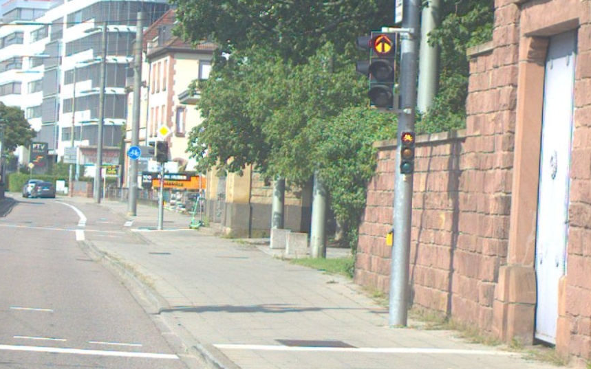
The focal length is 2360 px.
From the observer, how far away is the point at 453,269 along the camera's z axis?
2710 centimetres

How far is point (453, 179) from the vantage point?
27311mm

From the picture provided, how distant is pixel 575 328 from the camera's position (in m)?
20.0

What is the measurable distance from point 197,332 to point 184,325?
1142mm

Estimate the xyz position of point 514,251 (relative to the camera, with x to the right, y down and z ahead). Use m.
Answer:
(2.10, 0.64, 22.71)

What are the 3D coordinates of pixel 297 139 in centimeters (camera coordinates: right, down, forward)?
(5, -101, 5277)

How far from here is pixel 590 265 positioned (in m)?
19.4

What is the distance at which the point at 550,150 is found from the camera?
22.3 meters

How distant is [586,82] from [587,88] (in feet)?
0.31

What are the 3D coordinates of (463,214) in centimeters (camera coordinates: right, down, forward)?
(188, 34, 2659)

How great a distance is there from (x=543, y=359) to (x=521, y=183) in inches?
116

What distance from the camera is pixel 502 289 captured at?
2344 cm

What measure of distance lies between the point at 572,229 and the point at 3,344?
5.31m

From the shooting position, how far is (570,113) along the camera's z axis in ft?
72.6

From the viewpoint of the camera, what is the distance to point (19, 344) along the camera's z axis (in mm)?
20674

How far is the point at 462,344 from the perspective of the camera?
71.7 ft
